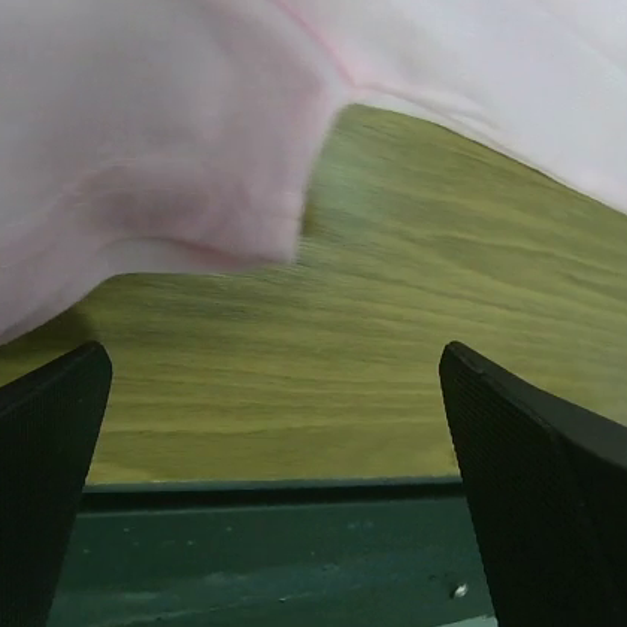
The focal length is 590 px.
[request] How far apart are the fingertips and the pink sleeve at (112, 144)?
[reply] 0.064 m
